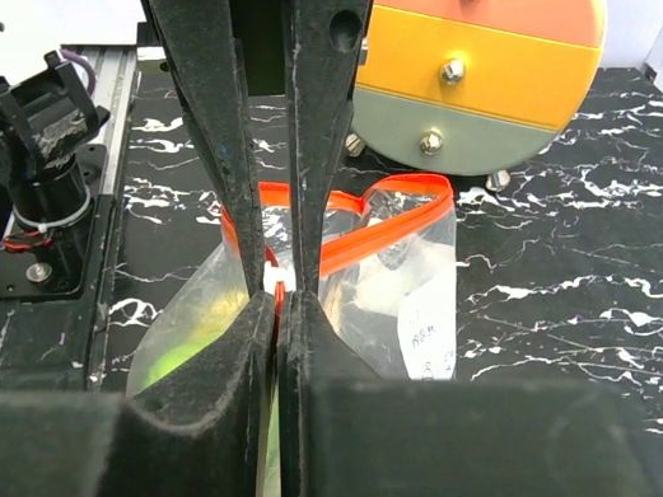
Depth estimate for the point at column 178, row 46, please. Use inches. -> 5.2
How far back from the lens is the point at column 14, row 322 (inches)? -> 16.5
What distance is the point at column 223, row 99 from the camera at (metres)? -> 0.141
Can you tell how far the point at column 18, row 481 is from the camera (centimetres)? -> 3.0
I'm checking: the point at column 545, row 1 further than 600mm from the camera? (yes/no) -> no
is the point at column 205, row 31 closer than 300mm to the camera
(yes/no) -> yes
